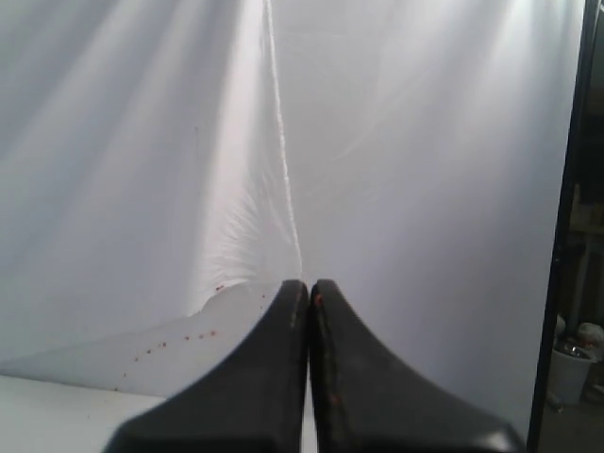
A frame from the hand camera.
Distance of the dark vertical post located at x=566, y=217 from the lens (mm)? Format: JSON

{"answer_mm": 777}

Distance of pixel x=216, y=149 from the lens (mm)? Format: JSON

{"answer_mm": 766}

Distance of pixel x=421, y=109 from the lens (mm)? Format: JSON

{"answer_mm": 791}

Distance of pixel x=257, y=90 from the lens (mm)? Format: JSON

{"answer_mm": 782}

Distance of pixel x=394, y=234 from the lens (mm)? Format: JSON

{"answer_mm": 808}

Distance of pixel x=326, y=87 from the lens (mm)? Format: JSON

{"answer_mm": 789}

